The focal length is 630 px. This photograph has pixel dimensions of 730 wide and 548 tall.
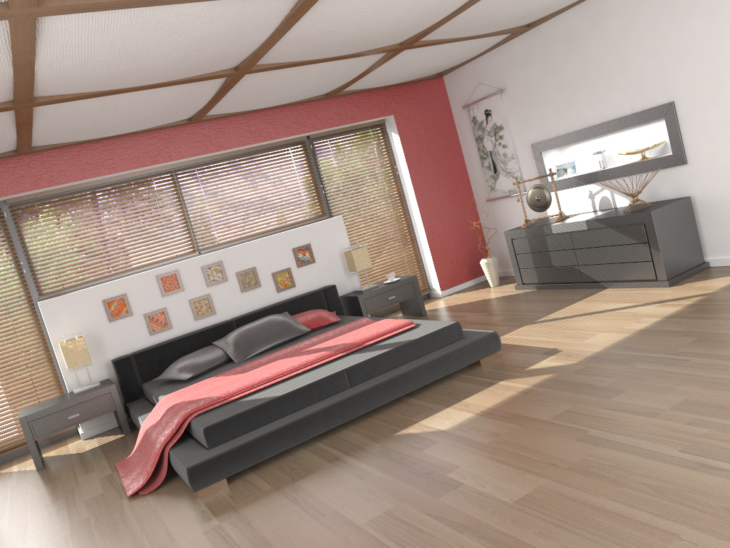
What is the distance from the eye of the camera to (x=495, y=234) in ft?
24.0

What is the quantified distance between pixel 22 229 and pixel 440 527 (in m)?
4.58

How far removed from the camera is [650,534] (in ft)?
6.63

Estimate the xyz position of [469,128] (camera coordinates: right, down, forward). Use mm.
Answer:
(1184, -1645, 7168)

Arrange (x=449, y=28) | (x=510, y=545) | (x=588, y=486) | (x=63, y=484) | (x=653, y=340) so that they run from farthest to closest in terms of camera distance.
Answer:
(x=449, y=28)
(x=63, y=484)
(x=653, y=340)
(x=588, y=486)
(x=510, y=545)

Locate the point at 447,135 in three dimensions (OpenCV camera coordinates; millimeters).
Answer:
(950, -1591, 7291)

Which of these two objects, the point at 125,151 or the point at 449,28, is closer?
the point at 449,28

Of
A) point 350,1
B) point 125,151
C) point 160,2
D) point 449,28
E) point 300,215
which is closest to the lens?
point 160,2

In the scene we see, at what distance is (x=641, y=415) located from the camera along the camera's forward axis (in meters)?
2.86

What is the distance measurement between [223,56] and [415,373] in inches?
89.6

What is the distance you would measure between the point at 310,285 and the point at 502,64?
2984mm

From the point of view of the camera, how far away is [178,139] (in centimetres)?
584

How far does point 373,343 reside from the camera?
14.4ft

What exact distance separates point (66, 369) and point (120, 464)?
1378 millimetres

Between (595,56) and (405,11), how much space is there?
7.82 ft

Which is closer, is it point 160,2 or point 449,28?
point 160,2

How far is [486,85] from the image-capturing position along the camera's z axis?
22.1ft

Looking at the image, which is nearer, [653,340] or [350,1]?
[350,1]

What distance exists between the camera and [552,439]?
2.87 meters

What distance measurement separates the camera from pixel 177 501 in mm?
3387

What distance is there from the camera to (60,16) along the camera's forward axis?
2.73m

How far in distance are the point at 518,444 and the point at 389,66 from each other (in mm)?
3792

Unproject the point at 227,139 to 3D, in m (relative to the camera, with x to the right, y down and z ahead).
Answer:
(-1.32, -1.29, 6.06)
